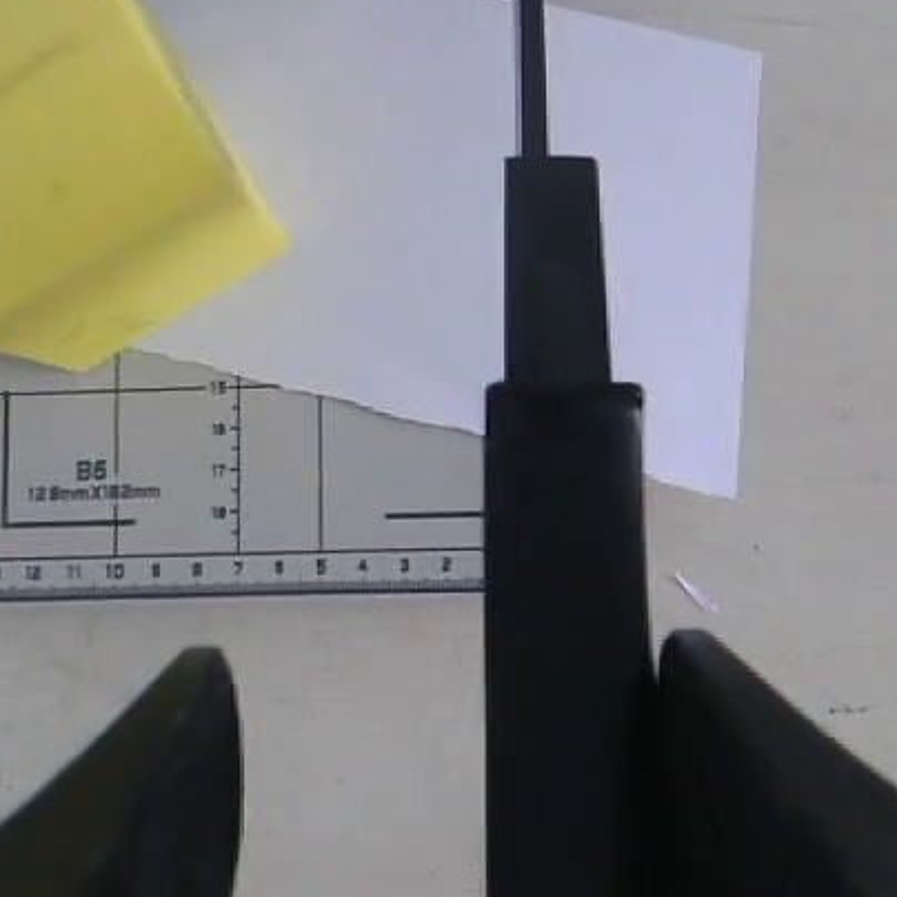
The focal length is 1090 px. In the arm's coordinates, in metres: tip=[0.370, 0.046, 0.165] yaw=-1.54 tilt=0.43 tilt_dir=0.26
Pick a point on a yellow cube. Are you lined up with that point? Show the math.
Yellow cube: pixel (72, 203)
Where the gripper would land: (454, 730)
Error right in the image ≈ -0.081 m
Error up in the image ≈ 0.081 m
Image right, in the arm's axes = (cos(yaw), sin(yaw)) = (cos(-1.54), sin(-1.54)) = (0.031, -1.000)
Image up, in the arm's axes = (-sin(yaw), cos(yaw)) = (1.000, 0.031)
Move = error right * image right + error up * image up = -0.081 * (0.031, -1.000) + 0.081 * (1.000, 0.031) = (0.078, 0.084) m
Goal = tip + move = (0.370, 0.046) + (0.078, 0.084) = (0.448, 0.130) m
Distance to move = sqrt(0.078^2 + 0.084^2) = 0.115 m
Lined up (within 0.02 m)? 0.115 >= 0.02, so no
